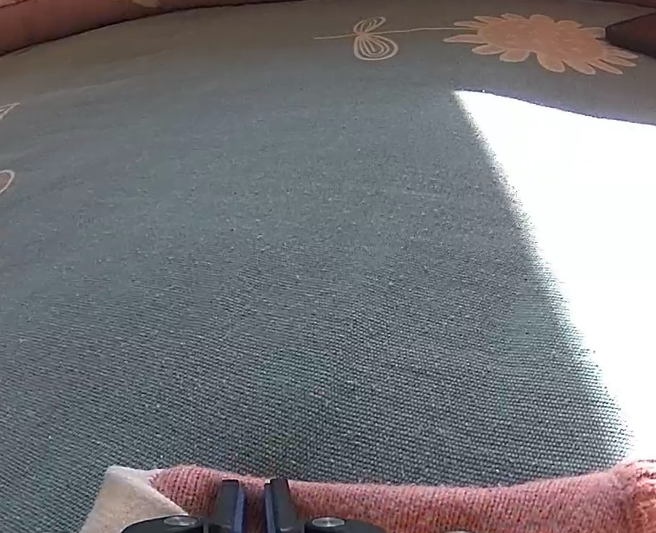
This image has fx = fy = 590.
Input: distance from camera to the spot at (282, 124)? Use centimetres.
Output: Around 34.7 centimetres
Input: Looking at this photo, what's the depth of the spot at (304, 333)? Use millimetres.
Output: Around 205 millimetres
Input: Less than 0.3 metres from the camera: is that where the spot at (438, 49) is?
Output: No
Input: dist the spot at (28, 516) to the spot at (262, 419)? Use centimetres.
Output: Around 8.2 centimetres
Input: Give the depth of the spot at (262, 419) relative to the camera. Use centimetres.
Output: Around 17.8 centimetres
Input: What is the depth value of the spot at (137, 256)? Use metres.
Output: Around 0.260 metres
